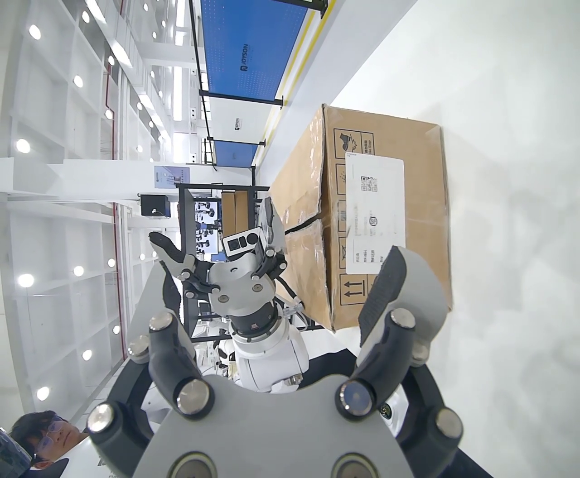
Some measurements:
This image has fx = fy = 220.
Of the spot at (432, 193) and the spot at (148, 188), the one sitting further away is the spot at (148, 188).
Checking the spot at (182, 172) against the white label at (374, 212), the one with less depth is the white label at (374, 212).
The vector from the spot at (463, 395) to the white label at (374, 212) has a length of 242 mm.
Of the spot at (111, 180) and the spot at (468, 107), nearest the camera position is the spot at (468, 107).
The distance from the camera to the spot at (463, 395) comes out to 247 mm.
